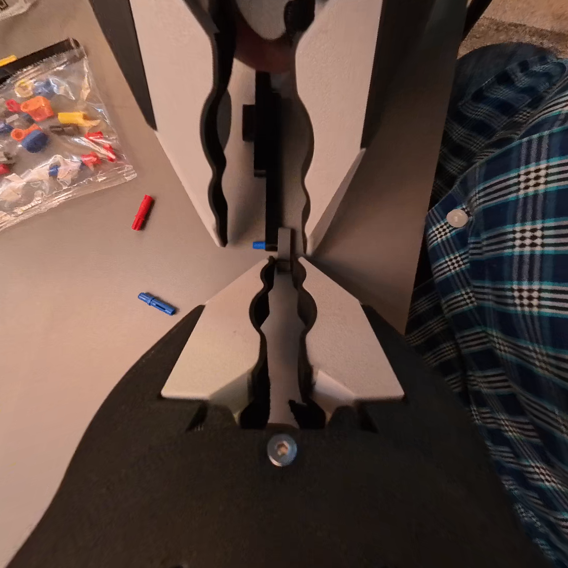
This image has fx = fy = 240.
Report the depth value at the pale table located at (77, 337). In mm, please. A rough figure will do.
152 millimetres

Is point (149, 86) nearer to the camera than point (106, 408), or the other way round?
point (106, 408)

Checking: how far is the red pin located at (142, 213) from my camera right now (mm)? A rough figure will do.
152 millimetres

